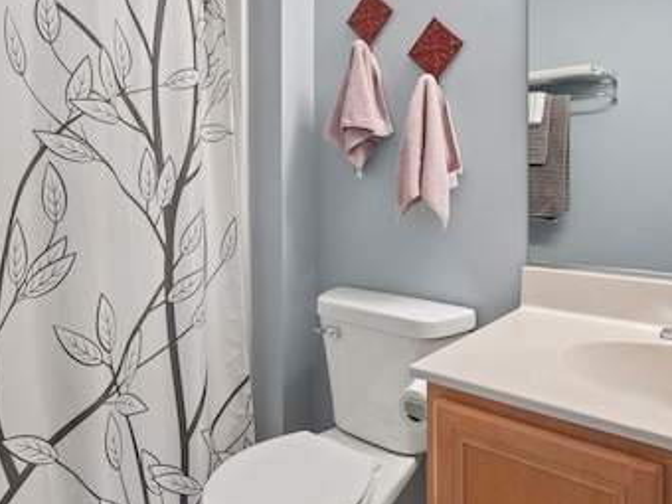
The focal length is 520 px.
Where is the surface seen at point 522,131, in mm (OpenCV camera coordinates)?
(495, -326, 1357)

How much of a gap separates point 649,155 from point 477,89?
0.46 m

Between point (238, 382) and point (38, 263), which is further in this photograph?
point (238, 382)

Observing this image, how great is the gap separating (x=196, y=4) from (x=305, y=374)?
128 cm

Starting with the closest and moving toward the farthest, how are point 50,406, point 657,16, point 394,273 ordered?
point 657,16 → point 50,406 → point 394,273

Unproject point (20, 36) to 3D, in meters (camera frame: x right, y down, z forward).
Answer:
(-0.78, -0.53, 1.23)

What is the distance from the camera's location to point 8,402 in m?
1.31

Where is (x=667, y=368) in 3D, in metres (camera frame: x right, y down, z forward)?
(0.67, 0.23, 1.09)

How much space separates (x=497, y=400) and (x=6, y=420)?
45.2 inches

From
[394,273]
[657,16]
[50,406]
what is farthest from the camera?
[394,273]

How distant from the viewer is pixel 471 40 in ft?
4.61

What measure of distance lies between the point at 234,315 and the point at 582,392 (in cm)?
115

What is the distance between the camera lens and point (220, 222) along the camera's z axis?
1.69 meters

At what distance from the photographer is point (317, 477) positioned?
4.34ft

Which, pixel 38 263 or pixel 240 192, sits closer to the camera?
pixel 38 263

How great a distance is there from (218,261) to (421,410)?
766mm

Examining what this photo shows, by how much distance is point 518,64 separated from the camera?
1340mm

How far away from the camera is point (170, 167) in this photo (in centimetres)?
154

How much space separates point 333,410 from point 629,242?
3.40 ft

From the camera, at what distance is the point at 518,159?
4.50 feet

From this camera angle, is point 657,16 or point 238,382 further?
point 238,382

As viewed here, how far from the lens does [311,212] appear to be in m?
1.83

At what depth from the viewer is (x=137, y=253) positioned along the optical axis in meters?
1.49
